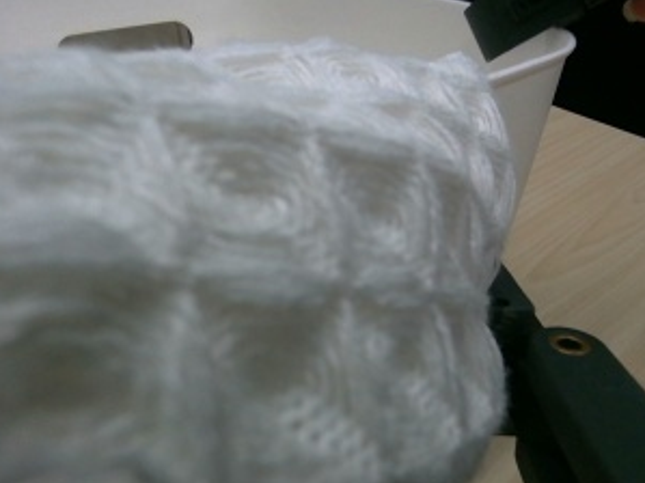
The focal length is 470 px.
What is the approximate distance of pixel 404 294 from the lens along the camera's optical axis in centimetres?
6.0

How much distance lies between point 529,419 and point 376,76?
0.199ft

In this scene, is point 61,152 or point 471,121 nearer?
point 61,152

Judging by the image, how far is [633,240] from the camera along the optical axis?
30.9 cm

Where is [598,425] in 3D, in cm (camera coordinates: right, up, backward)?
(3.6, -2.4, -5.8)

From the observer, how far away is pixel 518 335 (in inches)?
3.29

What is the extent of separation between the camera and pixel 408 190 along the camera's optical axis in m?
0.062

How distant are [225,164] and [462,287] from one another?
0.038 metres

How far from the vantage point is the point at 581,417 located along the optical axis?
0.059 meters

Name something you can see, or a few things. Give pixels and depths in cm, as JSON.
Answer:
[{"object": "cloth", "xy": [193, 270], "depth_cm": 5.0}]

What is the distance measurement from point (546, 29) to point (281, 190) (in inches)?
7.04

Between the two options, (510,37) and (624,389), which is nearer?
(624,389)

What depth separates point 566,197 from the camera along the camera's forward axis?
0.353m

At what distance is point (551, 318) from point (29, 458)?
0.262 m

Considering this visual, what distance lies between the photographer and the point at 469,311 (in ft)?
0.223

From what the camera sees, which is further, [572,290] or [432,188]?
[572,290]

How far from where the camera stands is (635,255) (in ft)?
0.973

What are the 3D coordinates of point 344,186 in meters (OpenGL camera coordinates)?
(0.003, 0.007, -0.058)
